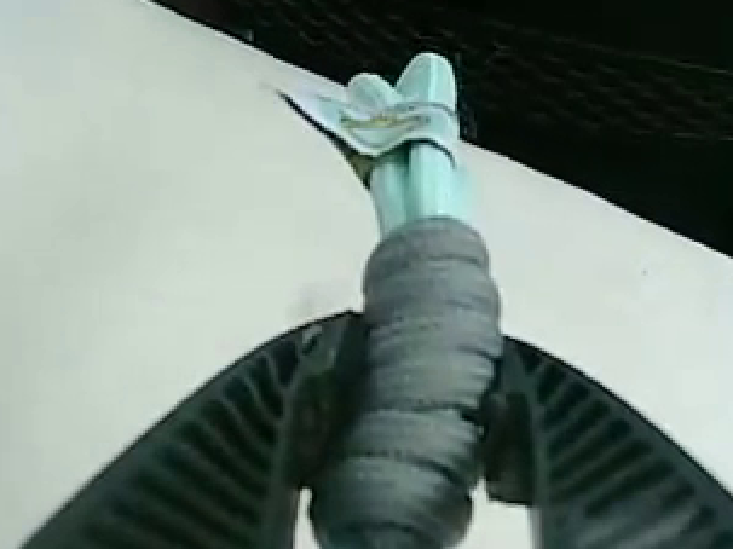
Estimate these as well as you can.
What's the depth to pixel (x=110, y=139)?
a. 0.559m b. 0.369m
b.

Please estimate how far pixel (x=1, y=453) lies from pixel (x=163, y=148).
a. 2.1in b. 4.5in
b.

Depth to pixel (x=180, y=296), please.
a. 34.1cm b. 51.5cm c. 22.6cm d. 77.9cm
a.

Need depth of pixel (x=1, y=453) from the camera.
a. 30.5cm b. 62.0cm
a.

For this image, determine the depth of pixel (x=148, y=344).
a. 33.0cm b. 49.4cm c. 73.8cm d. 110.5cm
a.

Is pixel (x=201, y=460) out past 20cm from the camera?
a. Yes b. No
b.

